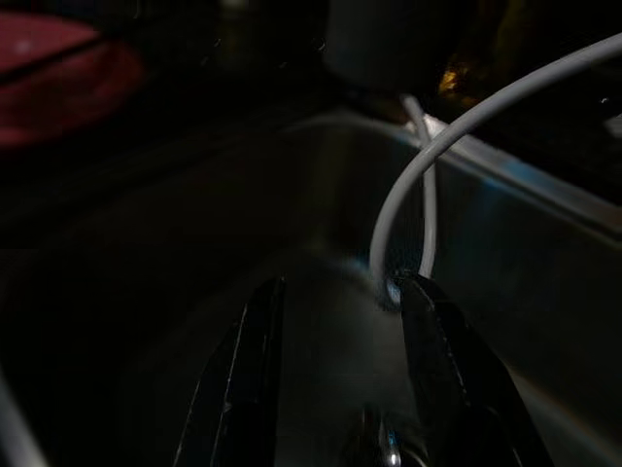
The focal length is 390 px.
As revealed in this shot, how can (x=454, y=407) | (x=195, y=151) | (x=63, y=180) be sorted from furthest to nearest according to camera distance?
1. (x=195, y=151)
2. (x=63, y=180)
3. (x=454, y=407)

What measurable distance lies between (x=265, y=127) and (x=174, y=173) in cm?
8.9

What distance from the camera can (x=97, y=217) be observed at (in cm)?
24.9

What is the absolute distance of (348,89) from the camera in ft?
1.271

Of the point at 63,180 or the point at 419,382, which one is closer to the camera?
the point at 419,382

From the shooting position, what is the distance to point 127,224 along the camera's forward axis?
0.269 m

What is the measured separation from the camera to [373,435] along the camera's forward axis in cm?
32.9

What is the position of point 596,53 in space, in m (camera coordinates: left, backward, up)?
(-0.152, -0.209, 0.092)

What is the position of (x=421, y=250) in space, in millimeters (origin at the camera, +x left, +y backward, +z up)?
(-106, -379, -23)

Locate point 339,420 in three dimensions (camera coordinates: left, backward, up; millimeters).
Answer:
(-25, -335, -165)

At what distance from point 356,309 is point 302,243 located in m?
0.093

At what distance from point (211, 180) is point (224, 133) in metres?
0.038

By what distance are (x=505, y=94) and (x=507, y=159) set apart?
0.114 metres

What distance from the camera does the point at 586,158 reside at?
1.058 ft

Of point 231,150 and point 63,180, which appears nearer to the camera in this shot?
point 63,180

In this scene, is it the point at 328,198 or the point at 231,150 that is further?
the point at 328,198

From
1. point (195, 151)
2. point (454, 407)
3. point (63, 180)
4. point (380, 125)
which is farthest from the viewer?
point (380, 125)

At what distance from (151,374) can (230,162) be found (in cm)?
19.2

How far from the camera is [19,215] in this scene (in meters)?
0.216

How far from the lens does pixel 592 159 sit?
1.054 ft

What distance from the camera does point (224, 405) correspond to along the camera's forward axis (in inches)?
2.58

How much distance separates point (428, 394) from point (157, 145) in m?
0.247

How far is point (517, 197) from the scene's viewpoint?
315 millimetres
